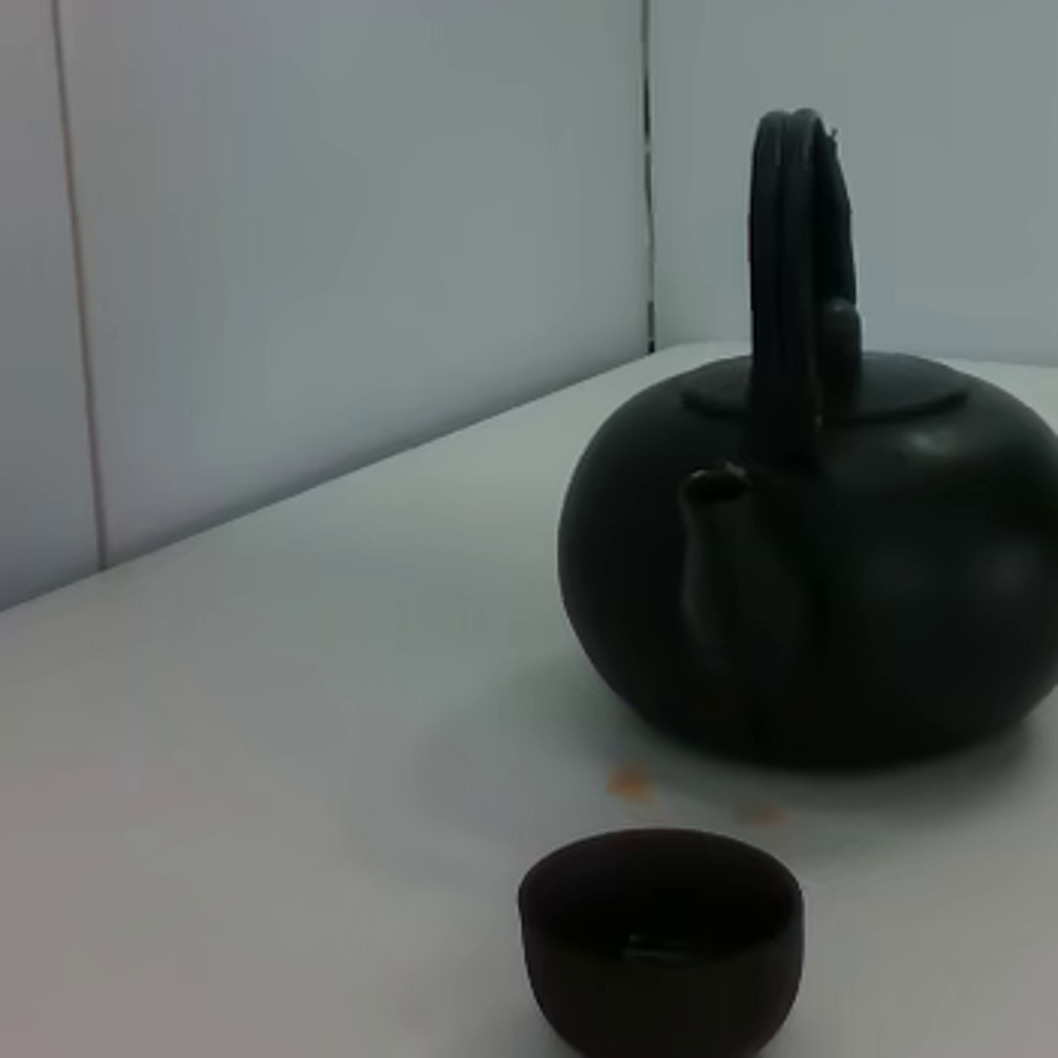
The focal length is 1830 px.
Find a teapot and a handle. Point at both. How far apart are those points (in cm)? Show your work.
Teapot: pixel (827, 547), depth ≈ 41.4 cm
Handle: pixel (806, 342), depth ≈ 42.3 cm
Gap across the image ≈ 4.7 cm
Depth gap = 42.3 - 41.4 = 0.9 cm
Distance = √(gap across the image² + depth gap²) = √(4.7² + 0.9²) = 4.8 cm
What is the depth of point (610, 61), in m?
0.916
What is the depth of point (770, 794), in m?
0.441
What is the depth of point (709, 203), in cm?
95.4
